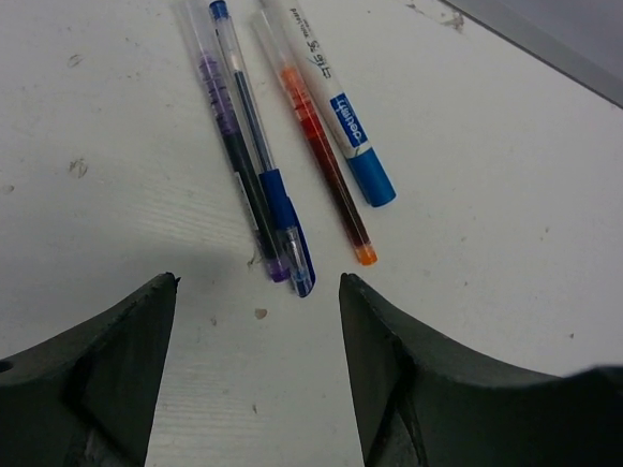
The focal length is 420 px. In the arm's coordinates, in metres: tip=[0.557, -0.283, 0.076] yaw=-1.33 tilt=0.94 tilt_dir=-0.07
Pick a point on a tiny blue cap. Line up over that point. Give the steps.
Tiny blue cap: pixel (219, 8)
Spot straight below the gripper: (221, 267)
Error right in the picture ≈ -0.005 m
Error up in the picture ≈ 0.122 m
Picture right, in the arm's axes = (cos(yaw), sin(yaw)) = (cos(-1.33), sin(-1.33)) = (0.238, -0.971)
Picture up, in the arm's axes = (-sin(yaw), cos(yaw)) = (0.971, 0.238)
Move = error right × picture right + error up × picture up = -0.005 × (0.238, -0.971) + 0.122 × (0.971, 0.238) = (0.117, 0.034) m
Goal = tip + move = (0.557, -0.283) + (0.117, 0.034) = (0.674, -0.249) m
Length of the move = √(0.117² + 0.034²) = 0.122 m
Lined up already (within 0.02 m)? 0.122 ≥ 0.02, so no
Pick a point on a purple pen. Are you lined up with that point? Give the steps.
Purple pen: pixel (192, 13)
Spot straight below the gripper: (221, 267)
Error right in the picture ≈ -0.016 m
Error up in the picture ≈ 0.120 m
Picture right, in the arm's axes = (cos(yaw), sin(yaw)) = (cos(-1.33), sin(-1.33)) = (0.238, -0.971)
Picture up, in the arm's axes = (-sin(yaw), cos(yaw)) = (0.971, 0.238)
Move = error right × picture right + error up × picture up = -0.016 × (0.238, -0.971) + 0.120 × (0.971, 0.238) = (0.113, 0.044) m
Goal = tip + move = (0.557, -0.283) + (0.113, 0.044) = (0.670, -0.239) m
Length of the move = √(0.113² + 0.044²) = 0.121 m
Lined up (within 0.02 m)? 0.121 ≥ 0.02, so no
